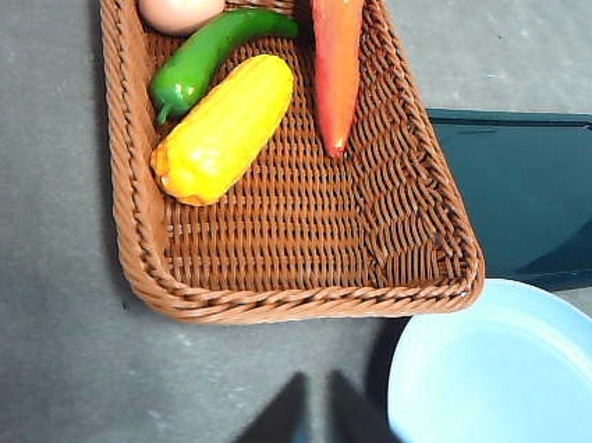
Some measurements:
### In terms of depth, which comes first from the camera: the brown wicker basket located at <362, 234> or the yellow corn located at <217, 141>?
The yellow corn

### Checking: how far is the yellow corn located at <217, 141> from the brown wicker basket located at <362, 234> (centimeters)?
Around 11.7 centimeters

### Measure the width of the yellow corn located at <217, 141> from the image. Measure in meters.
Around 0.042 meters

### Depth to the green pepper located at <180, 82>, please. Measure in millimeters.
Around 371 millimeters

